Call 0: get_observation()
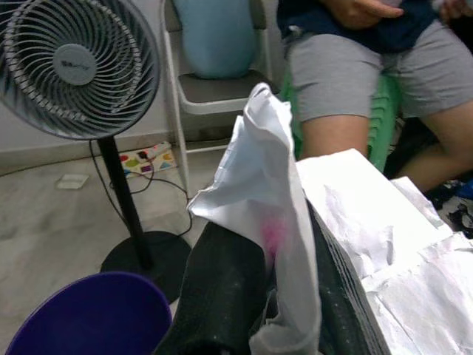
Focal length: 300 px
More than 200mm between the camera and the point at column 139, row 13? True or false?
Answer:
true
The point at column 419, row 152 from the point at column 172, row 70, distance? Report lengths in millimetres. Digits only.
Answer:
875
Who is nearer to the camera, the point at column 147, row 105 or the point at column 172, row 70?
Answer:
point at column 147, row 105
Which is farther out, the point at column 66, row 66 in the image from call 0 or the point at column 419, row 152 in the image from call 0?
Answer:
point at column 419, row 152 in the image from call 0
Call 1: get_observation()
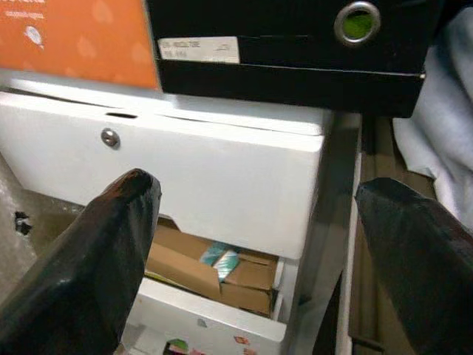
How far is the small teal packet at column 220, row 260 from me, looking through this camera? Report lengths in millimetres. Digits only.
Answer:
440
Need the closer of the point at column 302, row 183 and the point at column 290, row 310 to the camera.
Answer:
point at column 302, row 183
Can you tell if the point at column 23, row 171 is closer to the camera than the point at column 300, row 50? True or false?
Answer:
false
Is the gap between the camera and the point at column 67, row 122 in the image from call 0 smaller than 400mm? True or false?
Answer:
false
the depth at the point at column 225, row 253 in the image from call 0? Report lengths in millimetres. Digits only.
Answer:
63
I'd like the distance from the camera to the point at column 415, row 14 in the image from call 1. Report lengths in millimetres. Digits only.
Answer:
167
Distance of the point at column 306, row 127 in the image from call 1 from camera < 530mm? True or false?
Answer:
true
